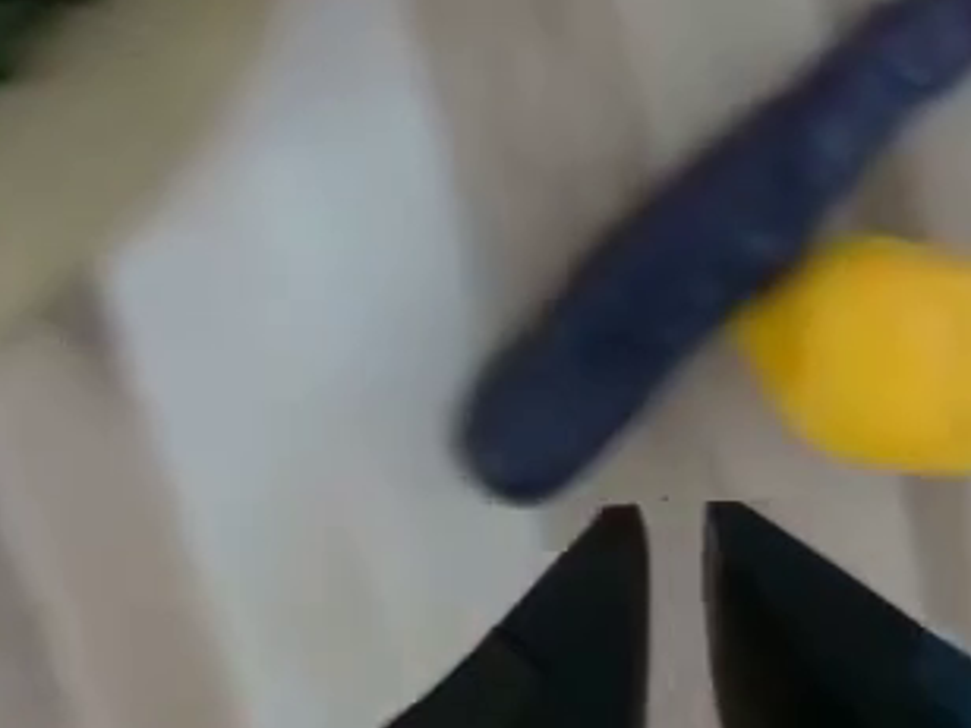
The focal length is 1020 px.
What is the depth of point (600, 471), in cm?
25.1
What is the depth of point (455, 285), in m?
0.242
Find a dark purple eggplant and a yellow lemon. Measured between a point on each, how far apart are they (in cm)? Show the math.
Dark purple eggplant: pixel (710, 241), depth ~ 20.9 cm
Yellow lemon: pixel (915, 351), depth ~ 20.4 cm
Difference across the image ~ 4.6 cm
Depth difference = 20.9 - 20.4 = 0.5 cm
Total distance = sqrt(difference across the image**2 + depth difference**2) = sqrt(4.6**2 + 0.5**2) = 4.6 cm
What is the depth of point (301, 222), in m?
0.239
